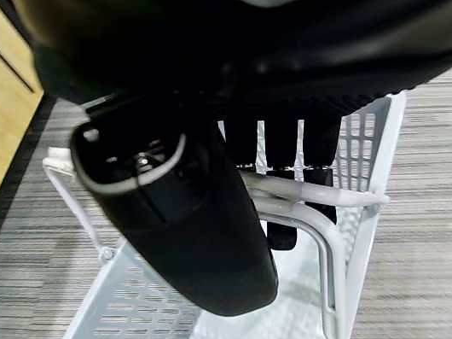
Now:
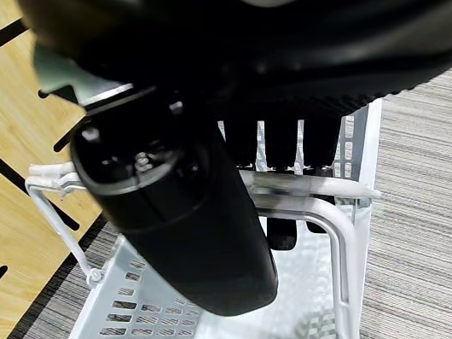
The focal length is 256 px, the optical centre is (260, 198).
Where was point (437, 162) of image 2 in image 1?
hidden
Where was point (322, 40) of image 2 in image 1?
on the gripper
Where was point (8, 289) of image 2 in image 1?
out of view
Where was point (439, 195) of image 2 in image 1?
hidden
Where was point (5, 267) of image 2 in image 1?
out of view
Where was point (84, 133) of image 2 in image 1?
on the gripper
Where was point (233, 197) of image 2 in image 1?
on the gripper
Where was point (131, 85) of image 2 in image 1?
on the gripper
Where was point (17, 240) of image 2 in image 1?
out of view
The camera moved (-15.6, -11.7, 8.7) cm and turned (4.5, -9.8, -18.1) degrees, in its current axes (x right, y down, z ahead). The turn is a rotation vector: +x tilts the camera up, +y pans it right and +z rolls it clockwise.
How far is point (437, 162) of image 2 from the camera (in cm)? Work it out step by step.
Match in image 1: hidden, so can't triangulate
Estimated depth ≈ 79.6 cm
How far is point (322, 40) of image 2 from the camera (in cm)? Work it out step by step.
Match in image 1: it moves with the camera, so can't triangulate
Estimated depth ≈ 4.8 cm
